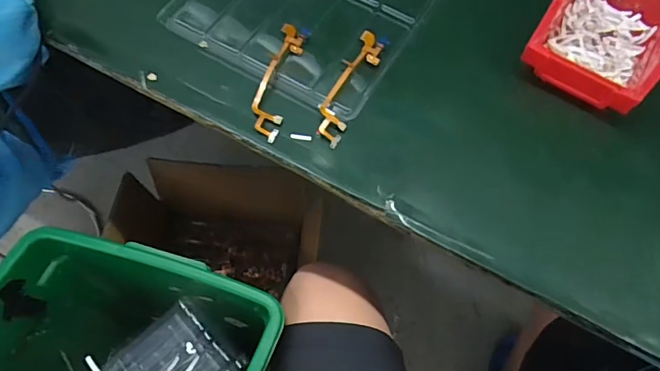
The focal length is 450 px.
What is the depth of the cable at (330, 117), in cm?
42.2
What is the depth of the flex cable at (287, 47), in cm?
42.2
